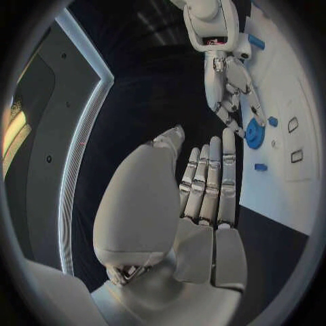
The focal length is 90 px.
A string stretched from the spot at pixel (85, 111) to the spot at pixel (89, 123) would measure 143 mm.
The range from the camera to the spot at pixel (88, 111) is 830 mm.
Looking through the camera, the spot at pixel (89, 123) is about 844 mm away.
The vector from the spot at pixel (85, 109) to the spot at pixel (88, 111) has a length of 46 mm.
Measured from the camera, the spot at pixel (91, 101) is 858 mm away.
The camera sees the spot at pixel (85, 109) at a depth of 798 mm.
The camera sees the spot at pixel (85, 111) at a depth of 801 mm.
